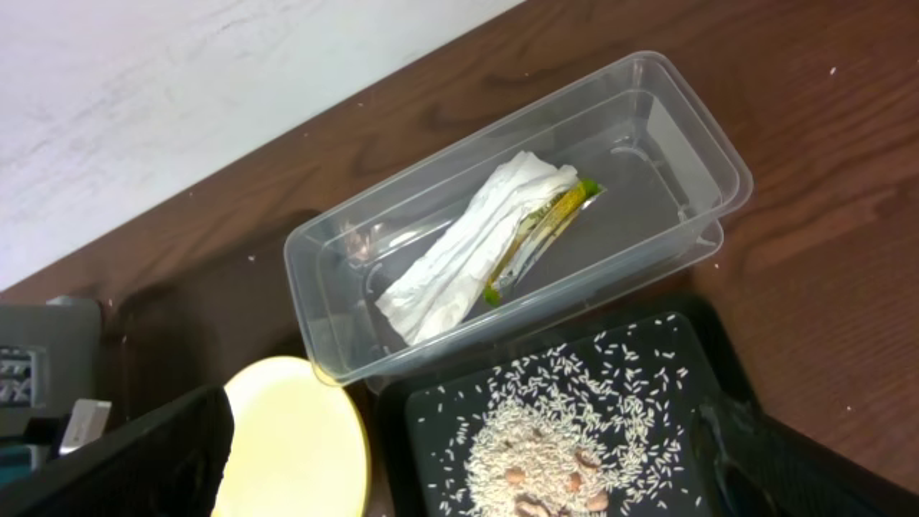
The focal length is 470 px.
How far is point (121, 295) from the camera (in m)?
0.548
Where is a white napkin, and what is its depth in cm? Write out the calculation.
Location: (425, 302)
Edge pixels: (399, 332), (551, 165)
Size in the image = √((551 − 399)² + (332 − 165)²) = 226 px
Physical size ≈ 19.5 cm
Distance = focal length × physical size / size in the image = 470 × 19.5 / 226 = 40.6 cm
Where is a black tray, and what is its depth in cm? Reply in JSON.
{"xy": [678, 322], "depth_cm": 36.3}
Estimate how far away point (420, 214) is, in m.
0.431
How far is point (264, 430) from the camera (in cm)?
41.9
